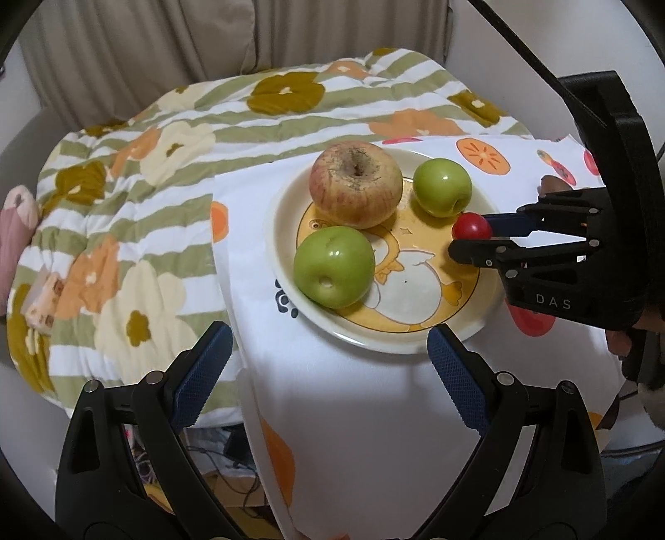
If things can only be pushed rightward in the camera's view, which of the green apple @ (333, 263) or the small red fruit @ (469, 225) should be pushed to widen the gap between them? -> the small red fruit
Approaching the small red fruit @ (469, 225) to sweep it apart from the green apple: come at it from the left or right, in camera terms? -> left
